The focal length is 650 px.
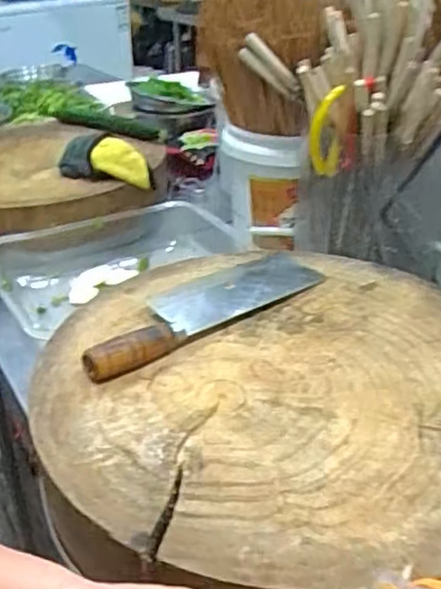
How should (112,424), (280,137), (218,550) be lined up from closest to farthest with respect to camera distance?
(218,550)
(112,424)
(280,137)

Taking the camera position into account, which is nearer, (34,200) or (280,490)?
(280,490)

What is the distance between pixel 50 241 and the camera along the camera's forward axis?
3.149 ft

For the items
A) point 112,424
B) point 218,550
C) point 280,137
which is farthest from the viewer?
point 280,137

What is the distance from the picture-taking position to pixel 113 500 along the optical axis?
47.3 cm

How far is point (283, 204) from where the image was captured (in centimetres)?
92.6

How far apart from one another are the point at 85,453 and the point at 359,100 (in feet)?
1.478

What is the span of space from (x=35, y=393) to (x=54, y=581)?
0.284m

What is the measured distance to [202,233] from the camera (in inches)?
41.36

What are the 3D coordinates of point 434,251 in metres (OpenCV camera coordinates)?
(0.272, -0.056, 0.857)

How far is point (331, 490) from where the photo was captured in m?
0.486

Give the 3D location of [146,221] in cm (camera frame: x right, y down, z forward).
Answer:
(-12.0, -11.7, 103.8)

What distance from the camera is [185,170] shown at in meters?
1.345

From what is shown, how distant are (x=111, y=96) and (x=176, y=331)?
1.115 meters

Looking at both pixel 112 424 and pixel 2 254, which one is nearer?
pixel 112 424

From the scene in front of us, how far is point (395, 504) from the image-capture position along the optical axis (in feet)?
1.551

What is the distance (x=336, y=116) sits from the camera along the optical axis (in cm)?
73.1

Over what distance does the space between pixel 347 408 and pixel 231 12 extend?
52.6 cm

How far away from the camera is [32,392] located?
57.9cm

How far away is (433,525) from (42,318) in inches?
22.47

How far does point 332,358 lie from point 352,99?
27.6cm

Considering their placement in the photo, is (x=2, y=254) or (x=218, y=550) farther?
(x=2, y=254)

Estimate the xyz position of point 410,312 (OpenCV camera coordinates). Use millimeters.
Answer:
(192, 18, 683)
